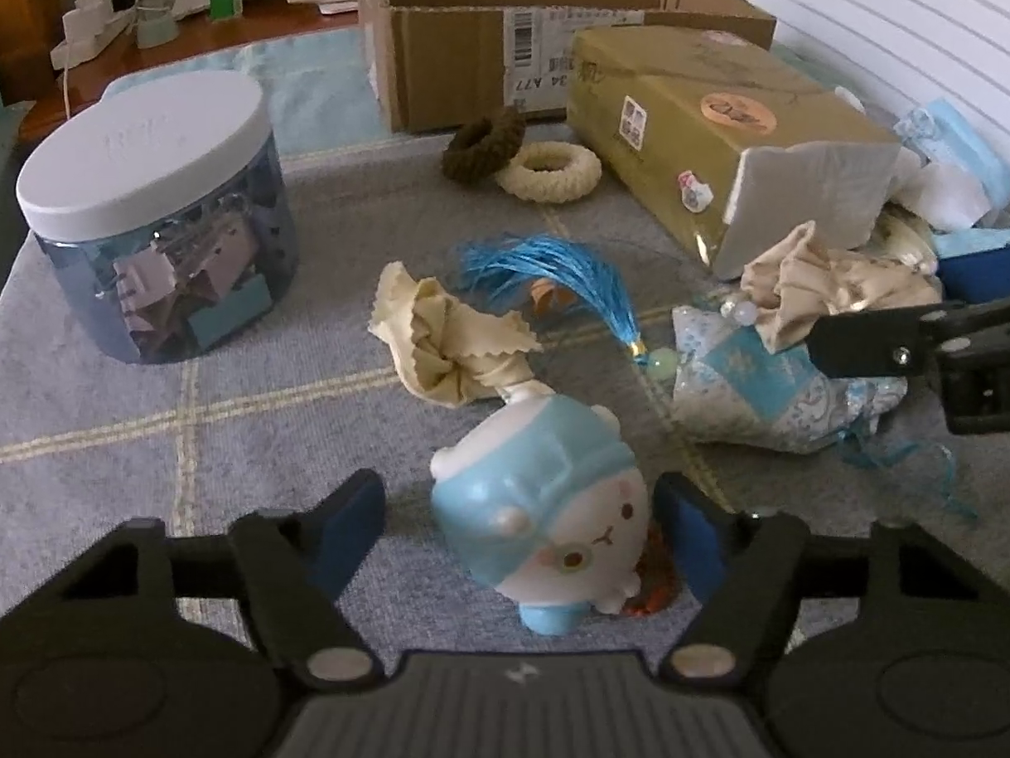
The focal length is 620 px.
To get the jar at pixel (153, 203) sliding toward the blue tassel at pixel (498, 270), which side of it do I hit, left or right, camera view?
left

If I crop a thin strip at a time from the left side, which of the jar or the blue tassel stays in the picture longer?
the blue tassel

